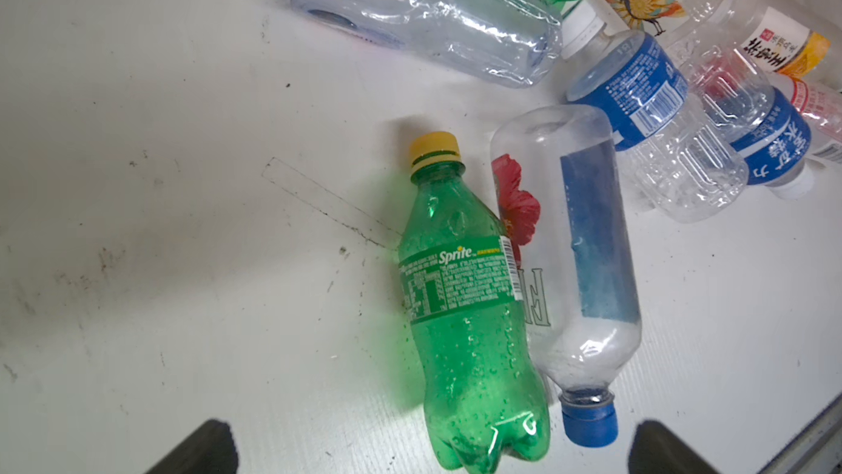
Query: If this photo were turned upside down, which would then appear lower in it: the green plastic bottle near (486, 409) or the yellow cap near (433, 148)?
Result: the yellow cap
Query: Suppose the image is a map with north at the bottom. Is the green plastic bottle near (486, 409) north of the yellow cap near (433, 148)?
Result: yes
